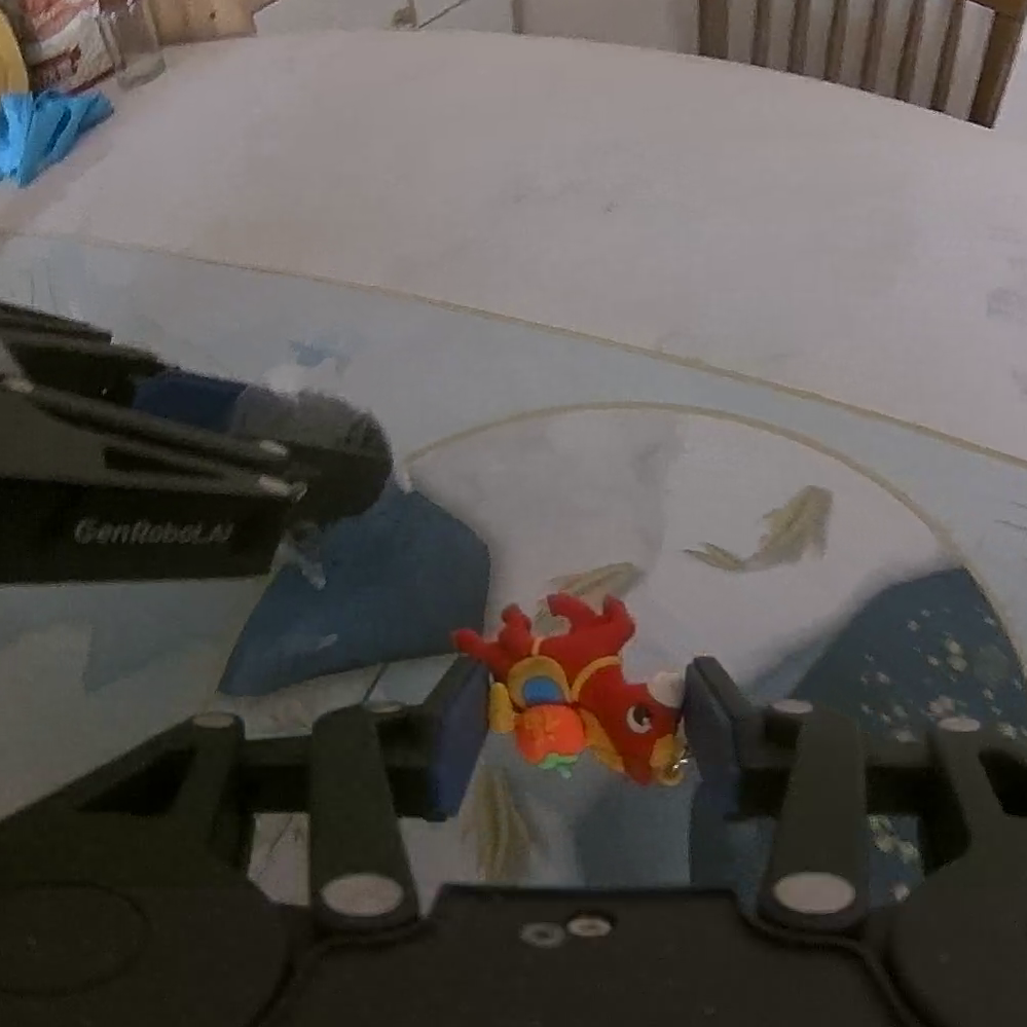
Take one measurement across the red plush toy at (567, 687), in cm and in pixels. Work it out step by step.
Physical size ≈ 3.5 cm
Endpoints: (566, 594), (569, 768)
Size in the image = √((569 − 566)² + (768 − 594)²) = 174 px
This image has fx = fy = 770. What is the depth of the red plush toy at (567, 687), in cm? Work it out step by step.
Distance from the camera = focal length × physical size ÷ size in the image = 770 × 3.5 ÷ 174 = 15.5 cm
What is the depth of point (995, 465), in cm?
25.3
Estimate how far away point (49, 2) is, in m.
0.474
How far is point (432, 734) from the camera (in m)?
0.101
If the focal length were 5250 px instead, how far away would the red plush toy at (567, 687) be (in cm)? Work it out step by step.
Distance from the camera = focal length × physical size ÷ size in the image = 5250 × 3.5 ÷ 174 = 105.6 cm
